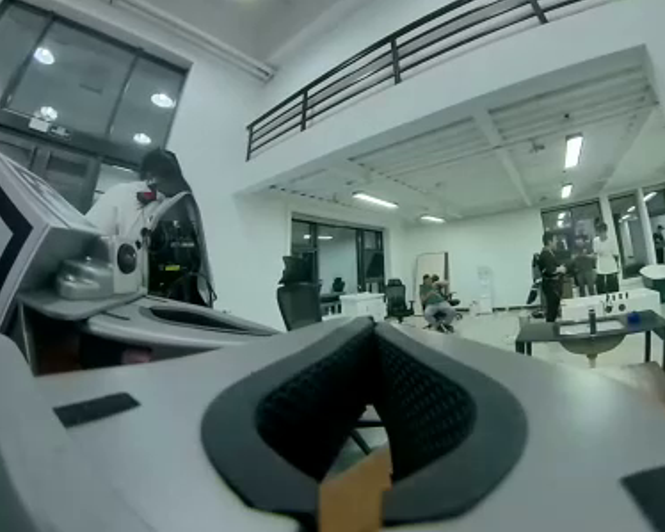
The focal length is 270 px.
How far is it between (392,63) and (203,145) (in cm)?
317.5

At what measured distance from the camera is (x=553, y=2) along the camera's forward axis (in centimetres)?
103.2

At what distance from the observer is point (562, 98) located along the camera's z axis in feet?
5.410

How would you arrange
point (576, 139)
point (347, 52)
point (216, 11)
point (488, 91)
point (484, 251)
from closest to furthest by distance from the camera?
point (488, 91) < point (576, 139) < point (347, 52) < point (216, 11) < point (484, 251)

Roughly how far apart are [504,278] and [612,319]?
4.671 m

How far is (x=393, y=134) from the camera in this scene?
221.0 cm

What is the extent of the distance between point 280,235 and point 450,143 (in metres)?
3.349

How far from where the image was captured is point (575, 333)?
52.37 inches

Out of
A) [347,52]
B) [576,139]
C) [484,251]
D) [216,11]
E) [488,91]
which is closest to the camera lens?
[488,91]

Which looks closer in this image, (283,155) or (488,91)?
(488,91)

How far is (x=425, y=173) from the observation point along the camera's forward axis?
3612mm

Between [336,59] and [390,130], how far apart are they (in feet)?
5.965

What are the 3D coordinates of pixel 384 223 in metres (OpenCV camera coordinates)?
(1.238, -0.993, 6.291)

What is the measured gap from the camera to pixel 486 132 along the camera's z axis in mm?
2229

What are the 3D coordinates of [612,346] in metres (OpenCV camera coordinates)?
(1.581, 0.606, 1.119)

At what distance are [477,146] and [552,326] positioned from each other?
219.8 centimetres

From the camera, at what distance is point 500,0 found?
4.311 feet

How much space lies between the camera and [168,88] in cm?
357.5

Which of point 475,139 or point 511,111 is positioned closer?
point 511,111

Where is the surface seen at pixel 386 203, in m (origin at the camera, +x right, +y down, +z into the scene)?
(0.927, -1.057, 4.497)

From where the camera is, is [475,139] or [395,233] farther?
[395,233]

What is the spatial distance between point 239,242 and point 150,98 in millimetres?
2754

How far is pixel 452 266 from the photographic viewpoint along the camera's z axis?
6195 mm
